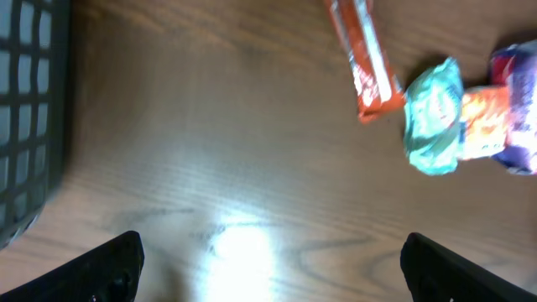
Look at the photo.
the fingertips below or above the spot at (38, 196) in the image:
Below.
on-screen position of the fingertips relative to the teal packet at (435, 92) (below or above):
Below.
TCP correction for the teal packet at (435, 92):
163 mm to the right, then 7 mm up.
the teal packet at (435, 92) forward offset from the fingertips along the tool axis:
195 mm.
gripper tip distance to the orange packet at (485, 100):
299 mm.
